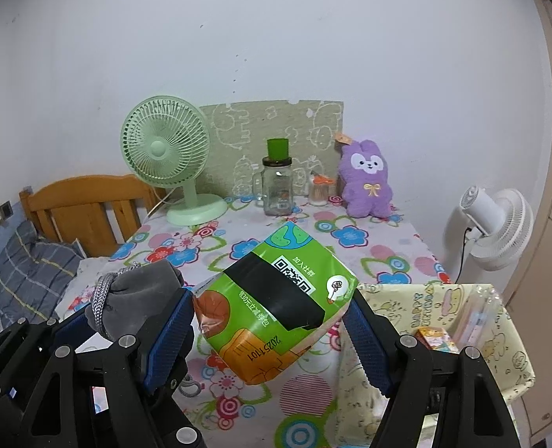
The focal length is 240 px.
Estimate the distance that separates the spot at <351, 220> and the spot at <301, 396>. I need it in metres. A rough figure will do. 0.44 m
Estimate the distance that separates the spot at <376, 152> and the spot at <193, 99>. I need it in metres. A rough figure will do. 0.54 m
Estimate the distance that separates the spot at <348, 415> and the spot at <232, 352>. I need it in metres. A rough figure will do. 0.13 m
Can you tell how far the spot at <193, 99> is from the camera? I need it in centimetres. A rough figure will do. 61 cm
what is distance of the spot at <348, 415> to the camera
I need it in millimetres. 135 mm
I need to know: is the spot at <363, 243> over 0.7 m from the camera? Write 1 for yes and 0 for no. 0
